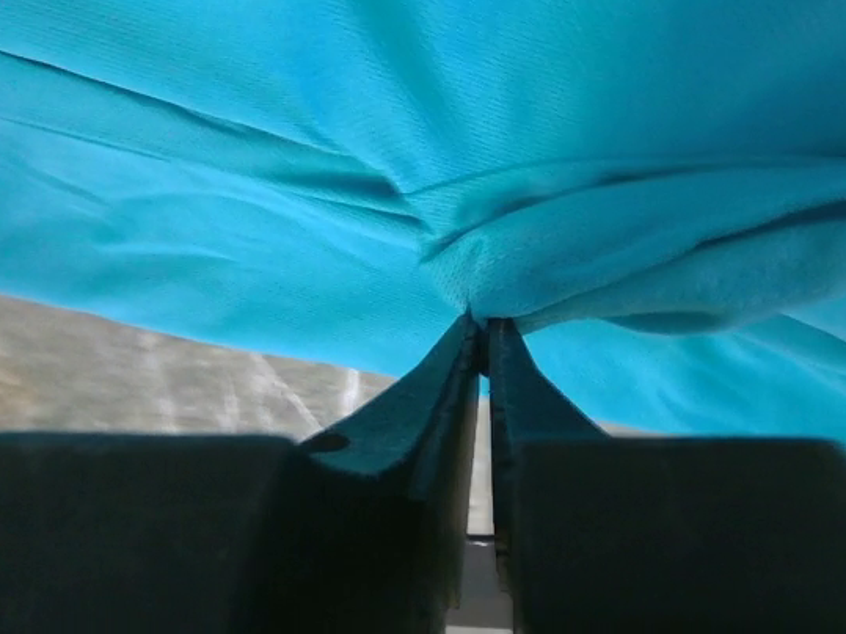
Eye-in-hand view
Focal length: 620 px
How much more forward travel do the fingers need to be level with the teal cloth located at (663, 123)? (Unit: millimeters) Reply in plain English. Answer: Looks like 29 mm.
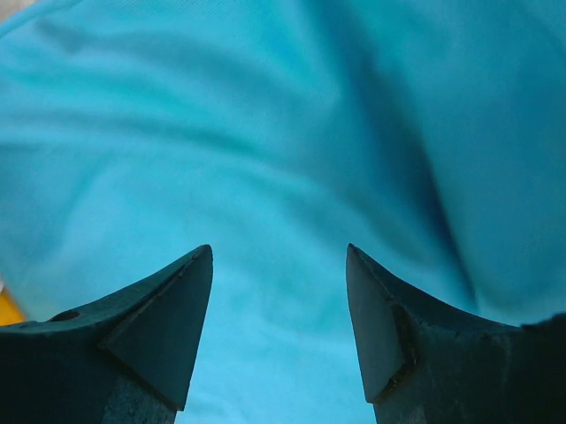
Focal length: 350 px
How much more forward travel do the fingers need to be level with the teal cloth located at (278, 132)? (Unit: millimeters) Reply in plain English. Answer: Looks like 56 mm.
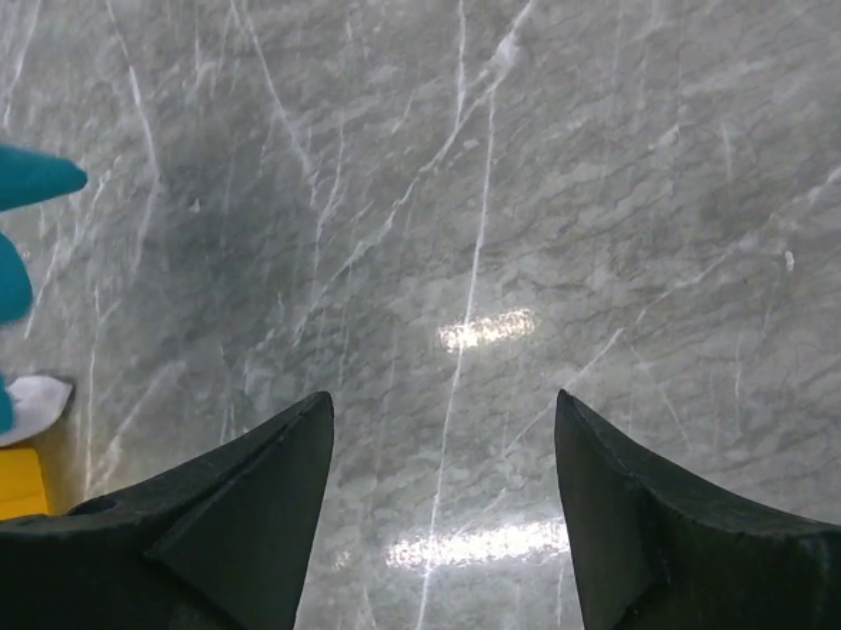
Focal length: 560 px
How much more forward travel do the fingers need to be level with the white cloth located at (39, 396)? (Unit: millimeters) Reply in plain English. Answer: Looks like 148 mm.
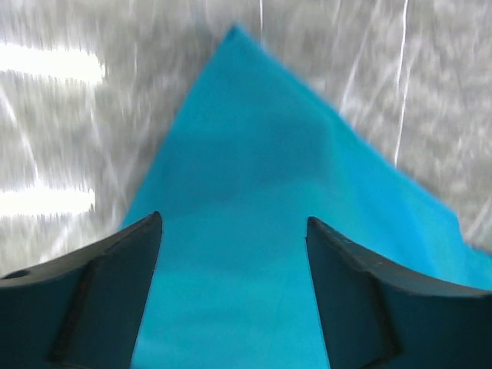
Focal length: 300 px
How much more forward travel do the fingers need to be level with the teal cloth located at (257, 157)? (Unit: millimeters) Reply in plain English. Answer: Looks like 52 mm.
